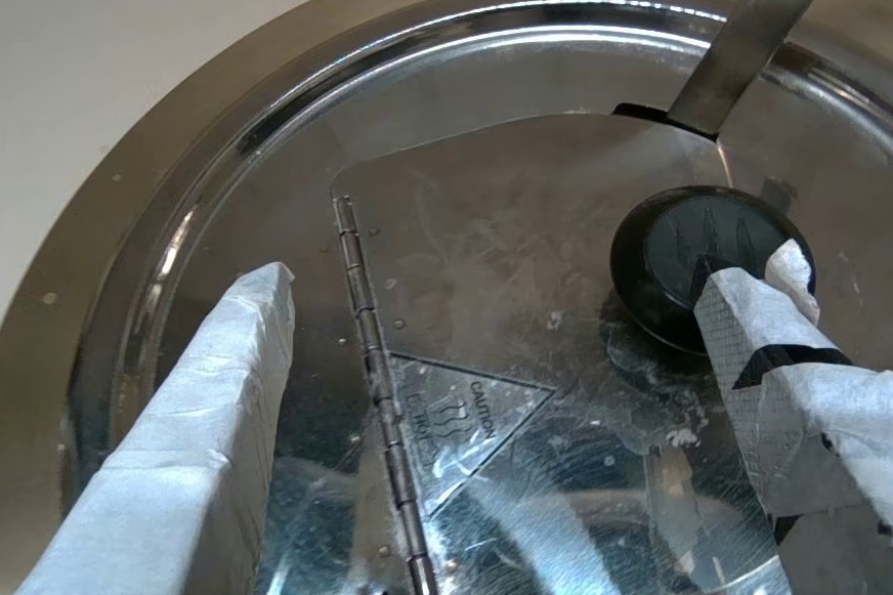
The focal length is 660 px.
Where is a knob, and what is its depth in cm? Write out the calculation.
Pixel: (695, 244)
Edges: (625, 305), (784, 215)
Size in pixels = √((784 − 625)² + (305 − 215)²) = 183 px
Actual size ≈ 3.9 cm
Depth = focal length × actual size ÷ size in pixels = 660 × 3.9 ÷ 183 = 14.1 cm
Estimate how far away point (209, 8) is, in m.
0.234
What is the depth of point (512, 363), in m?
0.159
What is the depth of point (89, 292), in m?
0.180
